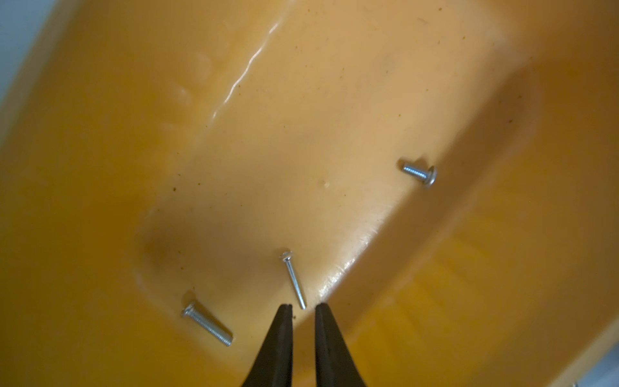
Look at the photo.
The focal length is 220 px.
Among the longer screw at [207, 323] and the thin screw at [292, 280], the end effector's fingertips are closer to the thin screw.
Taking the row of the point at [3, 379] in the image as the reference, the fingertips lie above it.
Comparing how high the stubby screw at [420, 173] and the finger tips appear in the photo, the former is higher.
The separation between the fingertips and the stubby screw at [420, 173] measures 3.5 in.
